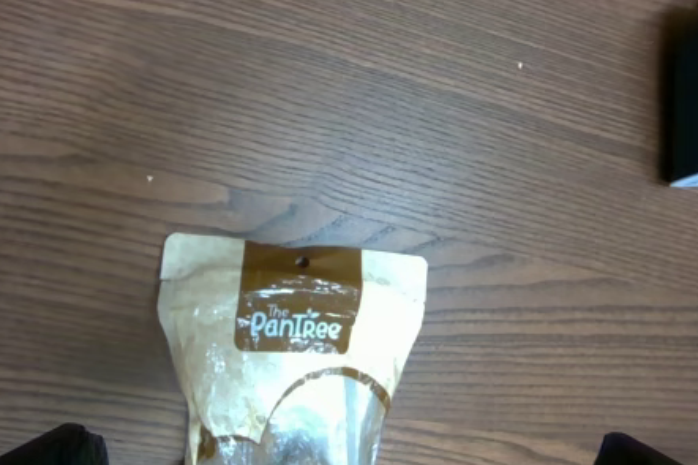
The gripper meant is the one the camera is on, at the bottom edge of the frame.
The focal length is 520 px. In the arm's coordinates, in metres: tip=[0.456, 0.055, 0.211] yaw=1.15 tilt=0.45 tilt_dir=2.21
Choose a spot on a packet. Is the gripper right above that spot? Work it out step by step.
Packet: at (291, 321)
Where the gripper would land: (262, 311)
Error right in the image: about 0.016 m
Error up in the image: about -0.007 m
Image right, in the arm's axes = (cos(yaw), sin(yaw)) = (cos(1.15), sin(1.15)) = (0.408, 0.913)
Image up, in the arm's axes = (-sin(yaw), cos(yaw)) = (-0.913, 0.408)
Move = error right * image right + error up * image up = 0.016 * (0.408, 0.913) + (-0.007) * (-0.913, 0.408) = (0.013, 0.012) m
Target = tip + move = (0.456, 0.055) + (0.013, 0.012) = (0.469, 0.067) m
Length of the move = sqrt(0.013^2 + 0.012^2) = 0.018 m
Lined up (within 0.02 m)? 0.018 < 0.02, so yes
